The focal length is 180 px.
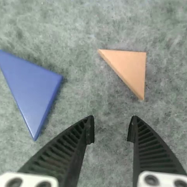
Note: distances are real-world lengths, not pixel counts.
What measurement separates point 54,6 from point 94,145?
0.341 feet

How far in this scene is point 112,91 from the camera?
130 mm

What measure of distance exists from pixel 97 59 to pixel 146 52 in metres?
0.037

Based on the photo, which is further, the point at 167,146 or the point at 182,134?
the point at 182,134

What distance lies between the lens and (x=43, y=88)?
0.388ft

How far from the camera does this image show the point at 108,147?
0.431 feet

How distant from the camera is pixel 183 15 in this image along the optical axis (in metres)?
0.129

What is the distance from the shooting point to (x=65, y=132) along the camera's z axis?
0.344 feet

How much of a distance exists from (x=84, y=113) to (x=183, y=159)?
0.285 ft

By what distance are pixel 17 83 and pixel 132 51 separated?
3.12 inches

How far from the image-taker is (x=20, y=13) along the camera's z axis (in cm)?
12.5

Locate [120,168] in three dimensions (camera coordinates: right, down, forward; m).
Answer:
(0.021, 0.057, 0.132)

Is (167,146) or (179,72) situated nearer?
(167,146)

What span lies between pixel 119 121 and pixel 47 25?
0.087 metres

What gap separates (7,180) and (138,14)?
12.8 centimetres

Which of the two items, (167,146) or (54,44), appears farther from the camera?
(54,44)

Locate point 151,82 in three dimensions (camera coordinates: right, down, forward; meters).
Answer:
(0.044, -0.009, 0.131)

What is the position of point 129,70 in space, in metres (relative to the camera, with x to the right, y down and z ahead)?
(0.025, -0.016, 0.121)

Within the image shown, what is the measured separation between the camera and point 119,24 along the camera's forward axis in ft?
0.421

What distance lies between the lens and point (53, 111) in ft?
0.422

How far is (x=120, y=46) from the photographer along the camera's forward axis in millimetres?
129
